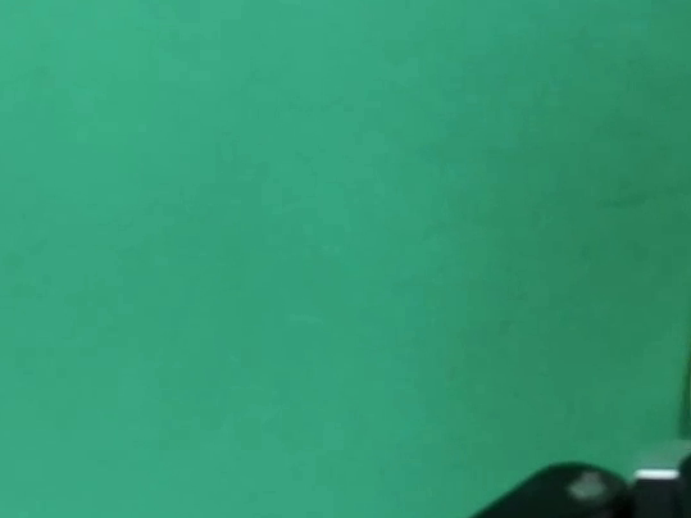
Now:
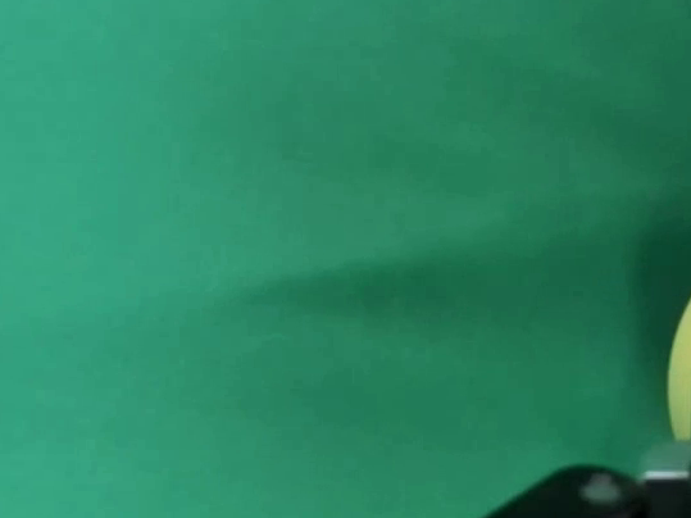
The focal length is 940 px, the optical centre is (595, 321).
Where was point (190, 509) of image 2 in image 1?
out of view
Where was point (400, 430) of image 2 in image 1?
out of view
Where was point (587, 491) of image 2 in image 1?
on the gripper
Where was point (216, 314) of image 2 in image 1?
out of view
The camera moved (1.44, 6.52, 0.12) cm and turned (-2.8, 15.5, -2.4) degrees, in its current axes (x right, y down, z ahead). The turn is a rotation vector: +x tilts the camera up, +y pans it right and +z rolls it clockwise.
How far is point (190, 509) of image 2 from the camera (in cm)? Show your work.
Match in image 1: out of view, so can't triangulate
Depth ≈ 23.2 cm
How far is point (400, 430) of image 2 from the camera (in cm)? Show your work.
Match in image 1: out of view, so can't triangulate
Depth ≈ 24.4 cm
